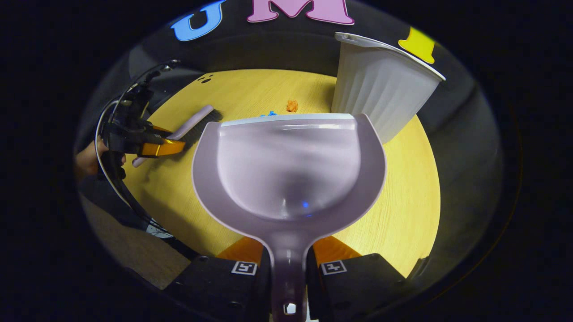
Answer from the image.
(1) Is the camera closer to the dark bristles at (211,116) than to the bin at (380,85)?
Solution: No.
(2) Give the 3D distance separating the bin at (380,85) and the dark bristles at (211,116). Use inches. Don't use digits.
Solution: Fifteen inches.
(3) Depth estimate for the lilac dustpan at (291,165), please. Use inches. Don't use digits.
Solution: Six inches.
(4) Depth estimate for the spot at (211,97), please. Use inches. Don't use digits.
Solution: Seventeen inches.
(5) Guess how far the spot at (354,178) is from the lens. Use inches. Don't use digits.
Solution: Six inches.
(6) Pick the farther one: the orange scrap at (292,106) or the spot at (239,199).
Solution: The orange scrap at (292,106).
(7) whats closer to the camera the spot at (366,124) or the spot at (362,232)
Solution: The spot at (366,124).
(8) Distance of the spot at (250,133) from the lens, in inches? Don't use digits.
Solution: Seven inches.
